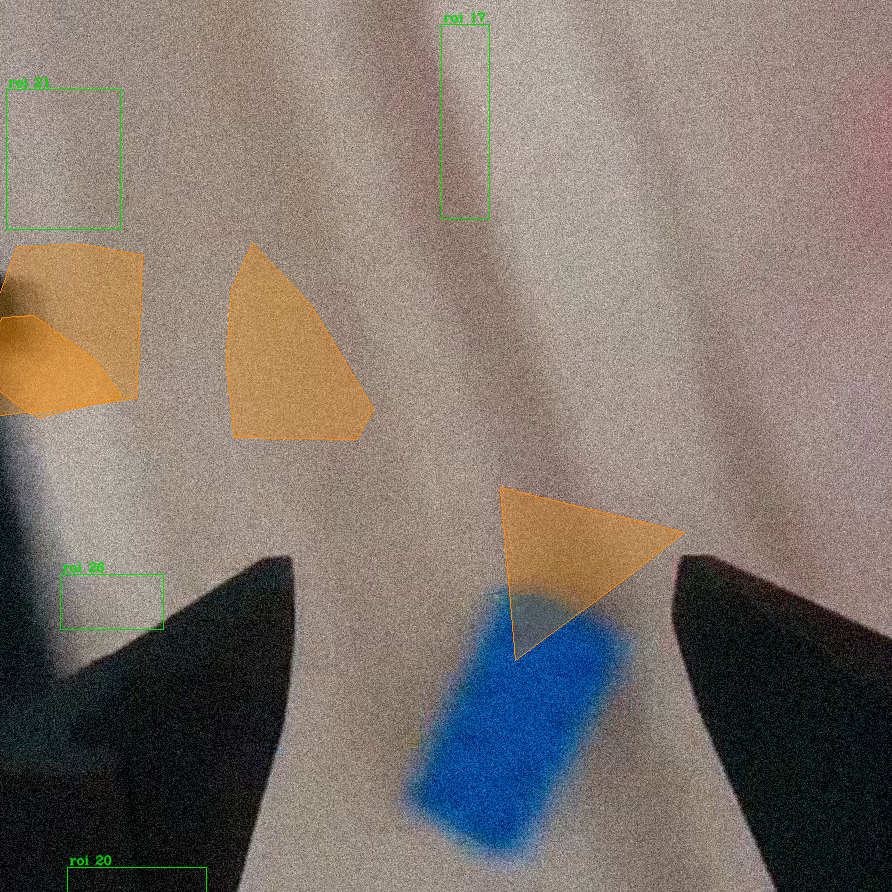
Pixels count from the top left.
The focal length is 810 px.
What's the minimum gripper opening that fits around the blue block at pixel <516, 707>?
3.4 centimetres
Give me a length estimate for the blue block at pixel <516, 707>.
6.6 centimetres
